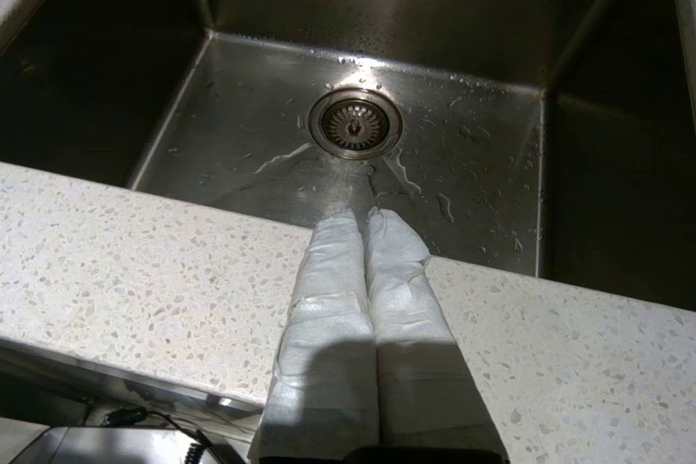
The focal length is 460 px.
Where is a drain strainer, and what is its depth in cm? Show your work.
Pixel: (355, 117)
Edge pixels: (309, 124), (400, 124)
Span in the image = 400 - 309 = 91 px
Real span ~ 12.2 cm
Depth = focal length * real span / span in the image = 460 * 12.2 / 91 = 61.7 cm
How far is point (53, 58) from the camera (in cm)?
40.6
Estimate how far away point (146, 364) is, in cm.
23.1
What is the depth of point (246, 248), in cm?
26.0
